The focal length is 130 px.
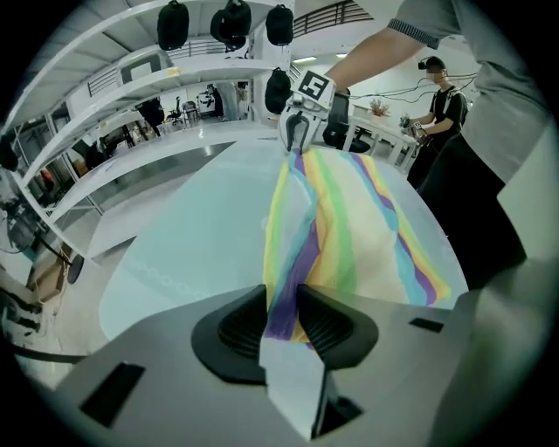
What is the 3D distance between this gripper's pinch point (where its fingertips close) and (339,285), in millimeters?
59

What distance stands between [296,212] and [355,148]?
1.69 meters

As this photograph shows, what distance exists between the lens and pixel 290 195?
212 millimetres

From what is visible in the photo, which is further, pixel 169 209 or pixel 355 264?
pixel 169 209

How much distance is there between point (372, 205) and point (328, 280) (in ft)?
0.53

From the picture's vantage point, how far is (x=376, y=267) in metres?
0.14

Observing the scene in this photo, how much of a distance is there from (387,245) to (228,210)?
0.785ft

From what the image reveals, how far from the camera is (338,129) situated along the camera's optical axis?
132.9 cm

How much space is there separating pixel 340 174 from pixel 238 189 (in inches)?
8.02

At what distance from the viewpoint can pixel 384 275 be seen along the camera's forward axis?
131 millimetres

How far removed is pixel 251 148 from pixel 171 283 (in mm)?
401

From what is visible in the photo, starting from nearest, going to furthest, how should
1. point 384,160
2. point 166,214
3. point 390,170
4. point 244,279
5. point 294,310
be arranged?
point 294,310 → point 244,279 → point 166,214 → point 390,170 → point 384,160

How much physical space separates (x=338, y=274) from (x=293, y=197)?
0.13 metres

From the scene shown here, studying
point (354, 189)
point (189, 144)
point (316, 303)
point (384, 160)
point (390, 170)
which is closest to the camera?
point (316, 303)

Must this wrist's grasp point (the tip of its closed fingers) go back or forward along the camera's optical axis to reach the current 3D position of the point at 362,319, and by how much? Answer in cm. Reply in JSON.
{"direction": "back", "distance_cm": 5.7}

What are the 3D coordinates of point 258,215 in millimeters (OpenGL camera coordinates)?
(-32, 11, -191)

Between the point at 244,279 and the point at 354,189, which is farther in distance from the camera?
the point at 354,189

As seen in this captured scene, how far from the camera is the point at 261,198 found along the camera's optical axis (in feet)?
0.71

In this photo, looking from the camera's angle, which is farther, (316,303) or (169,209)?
(169,209)

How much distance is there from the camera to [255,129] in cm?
77.2

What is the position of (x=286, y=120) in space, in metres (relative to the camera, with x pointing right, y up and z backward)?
(0.015, 0.256, -0.281)

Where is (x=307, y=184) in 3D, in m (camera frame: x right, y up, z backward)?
(0.049, 0.067, -0.223)

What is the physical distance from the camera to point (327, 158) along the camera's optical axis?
281mm

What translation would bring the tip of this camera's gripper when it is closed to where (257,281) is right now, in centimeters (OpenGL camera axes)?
(-3.2, -0.8, -1.9)

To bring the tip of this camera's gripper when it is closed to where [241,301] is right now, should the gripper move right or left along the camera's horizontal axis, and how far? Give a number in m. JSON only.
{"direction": "left", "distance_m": 0.033}

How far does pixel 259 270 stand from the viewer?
13.8 centimetres

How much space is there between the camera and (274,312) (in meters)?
0.11
